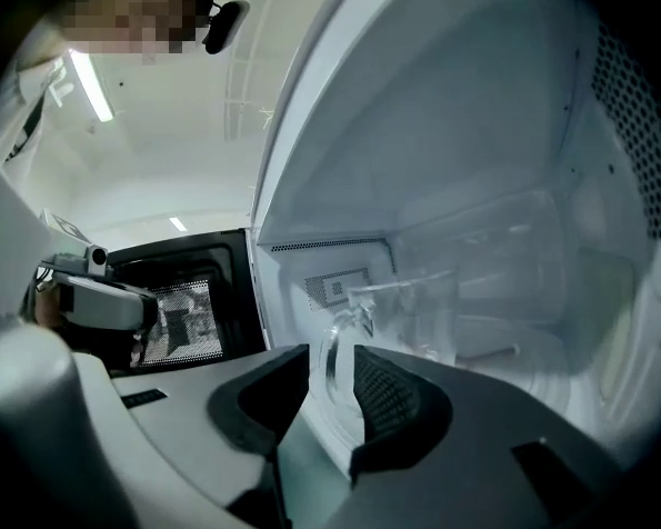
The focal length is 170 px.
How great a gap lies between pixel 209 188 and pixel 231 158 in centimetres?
55.7

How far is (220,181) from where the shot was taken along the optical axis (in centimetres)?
204.3

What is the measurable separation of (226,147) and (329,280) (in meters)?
2.862

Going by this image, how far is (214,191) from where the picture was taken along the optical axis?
203.5cm

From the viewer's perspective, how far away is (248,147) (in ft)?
6.864

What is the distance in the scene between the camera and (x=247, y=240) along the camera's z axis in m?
0.216

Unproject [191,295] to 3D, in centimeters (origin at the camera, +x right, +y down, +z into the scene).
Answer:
(-19.2, 4.3, 19.3)

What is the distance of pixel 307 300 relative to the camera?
0.251m

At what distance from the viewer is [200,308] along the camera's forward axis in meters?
0.199

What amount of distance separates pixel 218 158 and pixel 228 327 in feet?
9.186

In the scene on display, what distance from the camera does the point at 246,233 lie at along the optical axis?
216 millimetres

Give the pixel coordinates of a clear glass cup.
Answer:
[423, 311]

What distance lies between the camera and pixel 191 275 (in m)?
0.191

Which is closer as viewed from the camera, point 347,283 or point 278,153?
point 278,153

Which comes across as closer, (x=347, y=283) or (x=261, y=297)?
(x=261, y=297)

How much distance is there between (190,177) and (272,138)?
2841 millimetres

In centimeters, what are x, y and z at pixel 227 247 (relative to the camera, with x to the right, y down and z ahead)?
(-14.0, -2.3, 20.7)

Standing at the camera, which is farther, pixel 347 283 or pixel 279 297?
pixel 347 283
